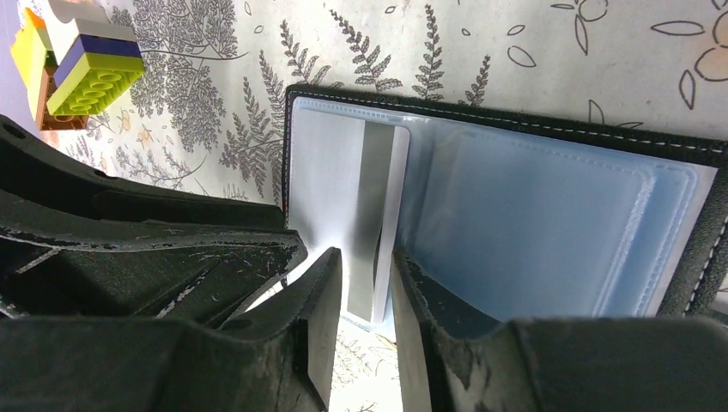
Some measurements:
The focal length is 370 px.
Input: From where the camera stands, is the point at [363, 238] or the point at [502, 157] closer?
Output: the point at [502, 157]
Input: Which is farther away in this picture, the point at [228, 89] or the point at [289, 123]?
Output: the point at [228, 89]
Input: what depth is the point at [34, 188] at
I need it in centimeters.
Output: 13.6 centimetres
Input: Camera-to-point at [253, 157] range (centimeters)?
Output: 19.7 centimetres
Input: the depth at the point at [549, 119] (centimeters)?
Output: 11.0 centimetres
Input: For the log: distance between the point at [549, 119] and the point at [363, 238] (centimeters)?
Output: 8.2 centimetres
